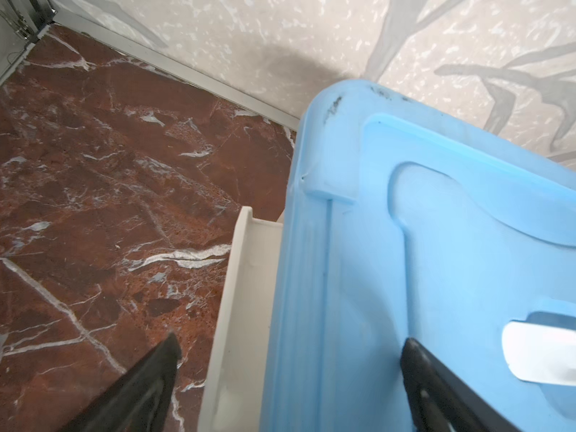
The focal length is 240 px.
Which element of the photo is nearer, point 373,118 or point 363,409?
point 363,409

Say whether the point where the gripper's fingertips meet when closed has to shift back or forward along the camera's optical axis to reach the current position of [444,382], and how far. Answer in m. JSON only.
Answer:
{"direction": "back", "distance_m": 0.024}

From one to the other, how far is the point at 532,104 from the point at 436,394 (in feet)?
1.179

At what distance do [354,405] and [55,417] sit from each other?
239 millimetres

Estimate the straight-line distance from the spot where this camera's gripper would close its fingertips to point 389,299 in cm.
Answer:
4.7

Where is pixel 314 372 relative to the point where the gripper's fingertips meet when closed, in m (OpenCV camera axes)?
(0.010, -0.002, -0.013)

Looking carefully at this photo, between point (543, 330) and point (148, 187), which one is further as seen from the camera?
point (148, 187)

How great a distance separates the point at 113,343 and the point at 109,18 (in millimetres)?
344

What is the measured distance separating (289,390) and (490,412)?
53 millimetres

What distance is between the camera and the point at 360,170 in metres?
0.115

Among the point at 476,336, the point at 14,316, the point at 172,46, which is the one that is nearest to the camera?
the point at 476,336

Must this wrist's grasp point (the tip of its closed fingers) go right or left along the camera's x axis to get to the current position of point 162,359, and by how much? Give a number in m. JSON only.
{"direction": "left", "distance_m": 0.043}

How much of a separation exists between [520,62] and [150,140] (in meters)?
0.394

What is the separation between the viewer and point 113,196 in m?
0.240

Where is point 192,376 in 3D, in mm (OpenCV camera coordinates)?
(-87, 136, 220)

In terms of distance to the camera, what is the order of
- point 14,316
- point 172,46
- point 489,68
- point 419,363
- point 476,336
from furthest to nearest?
point 172,46 > point 489,68 > point 14,316 > point 476,336 > point 419,363

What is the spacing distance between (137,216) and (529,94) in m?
0.440

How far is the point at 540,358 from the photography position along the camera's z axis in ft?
0.402

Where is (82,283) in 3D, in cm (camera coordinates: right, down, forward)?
(-18.0, 5.5, 21.3)

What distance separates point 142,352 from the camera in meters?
0.213

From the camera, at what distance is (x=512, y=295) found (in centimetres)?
12.8

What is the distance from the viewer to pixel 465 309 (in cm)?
11.4

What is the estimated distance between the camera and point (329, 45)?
0.269 meters

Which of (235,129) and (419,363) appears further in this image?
(235,129)

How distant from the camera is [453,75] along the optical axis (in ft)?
0.884

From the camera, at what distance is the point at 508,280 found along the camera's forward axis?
5.12 inches

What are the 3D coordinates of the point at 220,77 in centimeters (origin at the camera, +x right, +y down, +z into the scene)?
(-9.3, -17.9, 33.5)
